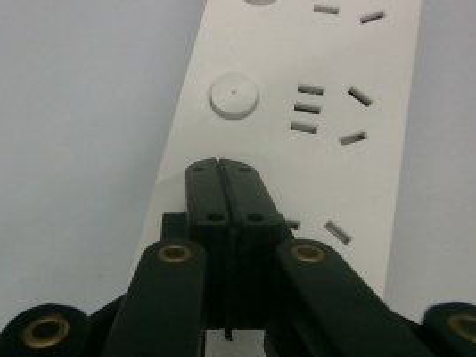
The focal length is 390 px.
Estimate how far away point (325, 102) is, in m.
0.112
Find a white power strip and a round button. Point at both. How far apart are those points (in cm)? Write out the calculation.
White power strip: at (311, 132), depth ≈ 11.3 cm
Round button: at (234, 95), depth ≈ 11.6 cm
Offset in the image plane ≈ 2.5 cm
Depth offset = 11.6 − 11.3 = 0.3 cm
Total distance = √(offset in the image plane² + depth offset²) = √(2.5² + 0.3²) = 2.5 cm
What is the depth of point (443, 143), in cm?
14.4
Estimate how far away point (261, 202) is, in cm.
8.9
